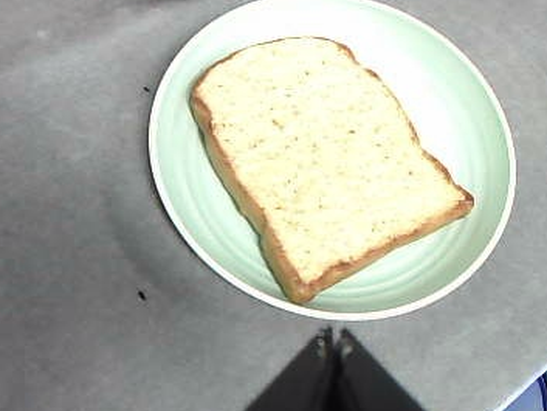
Less than 20 cm between the lens and the spot at (x=39, y=62)?
[a] Yes
[b] No
Answer: [b] No
Would the spot at (x=44, y=194) be more than 26 cm from the camera in this shot?
[a] No
[b] Yes
Answer: [b] Yes
How much distance lies between the spot at (x=24, y=107) and the spot at (x=321, y=306), point to point?
[a] 10.0 cm
[b] 37.9 cm
[c] 19.4 cm
[d] 5.1 cm
Answer: [c] 19.4 cm
What depth would a depth sensor at the camera report for the spot at (x=321, y=306)?
[a] 34.8 cm
[b] 59.0 cm
Answer: [a] 34.8 cm
Please estimate how far the spot at (x=468, y=396) lies from the spot at (x=44, y=194).
[a] 13.0 cm
[b] 44.7 cm
[c] 24.1 cm
[d] 82.8 cm
Answer: [c] 24.1 cm
camera to the spot at (x=17, y=323) distance pls
[a] 34.6 cm
[b] 22.5 cm
Answer: [a] 34.6 cm
What's the depth of the spot at (x=24, y=107) in this frame?
[a] 77.7 cm
[b] 10.2 cm
[c] 39.5 cm
[d] 20.1 cm
Answer: [c] 39.5 cm
